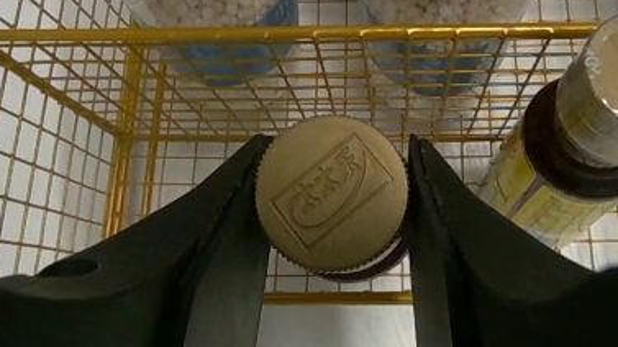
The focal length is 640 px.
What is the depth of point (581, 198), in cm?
17.5
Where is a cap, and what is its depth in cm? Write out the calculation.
Position in the image: (330, 179)
Edge pixels: (331, 117), (331, 270)
Span in the image = 270 - 117 = 153 px
Physical span ≈ 2.6 cm
Depth = focal length * physical span / span in the image = 640 * 2.6 / 153 = 10.9 cm
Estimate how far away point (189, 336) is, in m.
0.08
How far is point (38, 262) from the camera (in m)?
0.30
